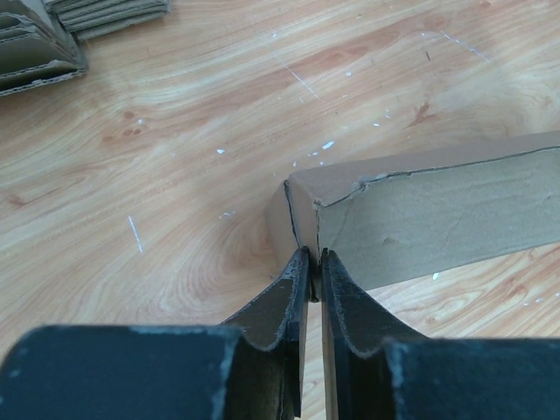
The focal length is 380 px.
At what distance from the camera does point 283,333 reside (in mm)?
72

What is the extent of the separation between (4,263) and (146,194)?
8.3 centimetres

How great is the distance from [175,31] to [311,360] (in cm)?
22.6

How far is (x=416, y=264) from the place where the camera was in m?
0.171

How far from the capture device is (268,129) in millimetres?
249

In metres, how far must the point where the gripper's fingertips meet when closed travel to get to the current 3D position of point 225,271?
0.100

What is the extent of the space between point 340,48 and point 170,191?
0.495ft

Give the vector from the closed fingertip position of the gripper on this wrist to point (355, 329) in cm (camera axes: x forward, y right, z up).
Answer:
(-7.4, 0.1, -0.5)

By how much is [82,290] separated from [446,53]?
290 millimetres

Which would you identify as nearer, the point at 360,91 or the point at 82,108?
the point at 82,108

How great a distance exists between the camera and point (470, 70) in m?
0.272

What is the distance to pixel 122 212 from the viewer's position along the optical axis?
23.3 cm

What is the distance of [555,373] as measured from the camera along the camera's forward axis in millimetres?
30

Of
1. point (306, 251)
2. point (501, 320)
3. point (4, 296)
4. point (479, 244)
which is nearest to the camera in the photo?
point (306, 251)

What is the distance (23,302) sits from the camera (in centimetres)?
22.2

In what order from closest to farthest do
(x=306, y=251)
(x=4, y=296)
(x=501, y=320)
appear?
(x=306, y=251), (x=4, y=296), (x=501, y=320)

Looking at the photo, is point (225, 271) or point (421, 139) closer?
point (225, 271)

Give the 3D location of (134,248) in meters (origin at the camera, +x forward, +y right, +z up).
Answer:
(0.231, -0.084, -0.023)

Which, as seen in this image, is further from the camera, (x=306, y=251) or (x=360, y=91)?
(x=360, y=91)

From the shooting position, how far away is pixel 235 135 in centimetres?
24.6

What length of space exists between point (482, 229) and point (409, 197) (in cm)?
3.9

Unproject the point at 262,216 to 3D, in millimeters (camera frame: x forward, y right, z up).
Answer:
(241, -10, -4)

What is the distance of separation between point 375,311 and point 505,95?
10.39 inches

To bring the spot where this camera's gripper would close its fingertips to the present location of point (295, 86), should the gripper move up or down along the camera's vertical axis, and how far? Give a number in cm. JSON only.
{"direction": "up", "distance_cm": 10.2}

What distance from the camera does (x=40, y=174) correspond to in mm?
231

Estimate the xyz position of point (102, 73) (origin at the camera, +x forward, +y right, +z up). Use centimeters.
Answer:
(24.2, -10.7, 8.3)

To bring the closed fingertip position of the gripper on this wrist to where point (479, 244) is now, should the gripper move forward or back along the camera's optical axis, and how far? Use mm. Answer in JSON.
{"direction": "forward", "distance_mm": 23}
